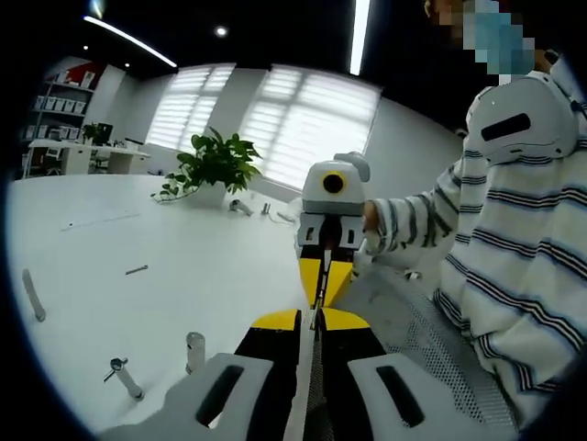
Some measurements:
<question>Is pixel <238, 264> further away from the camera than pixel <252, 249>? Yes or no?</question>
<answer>No</answer>
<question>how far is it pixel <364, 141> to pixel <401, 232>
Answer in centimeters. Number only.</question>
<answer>236.2</answer>
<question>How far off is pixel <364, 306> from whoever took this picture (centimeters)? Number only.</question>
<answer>29.5</answer>
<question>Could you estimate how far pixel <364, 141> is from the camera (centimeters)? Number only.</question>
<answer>233.2</answer>
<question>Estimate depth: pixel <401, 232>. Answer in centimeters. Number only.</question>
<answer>33.0</answer>
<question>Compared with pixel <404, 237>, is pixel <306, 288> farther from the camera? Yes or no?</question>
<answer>No</answer>
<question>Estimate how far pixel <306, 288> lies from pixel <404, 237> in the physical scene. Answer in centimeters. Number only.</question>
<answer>25.9</answer>
